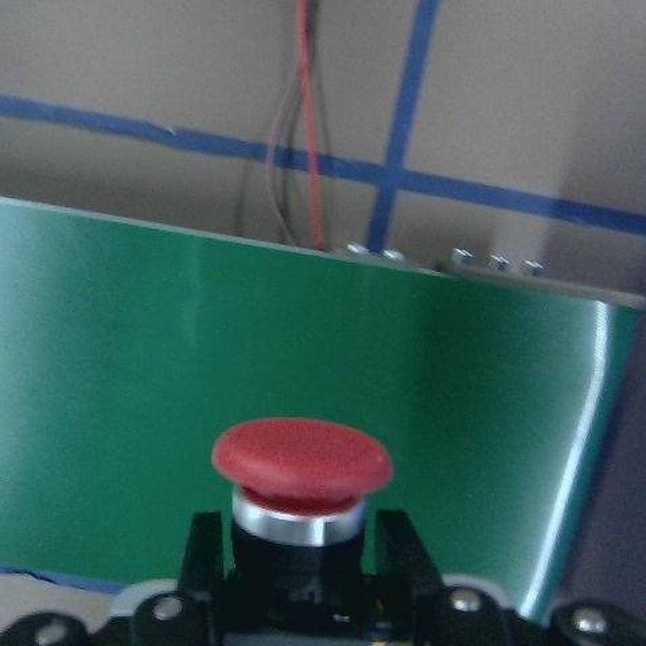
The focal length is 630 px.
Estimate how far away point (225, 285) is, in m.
0.24
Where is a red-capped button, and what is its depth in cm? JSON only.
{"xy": [310, 463], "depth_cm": 13.9}
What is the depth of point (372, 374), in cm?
24.7
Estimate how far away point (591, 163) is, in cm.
30.0
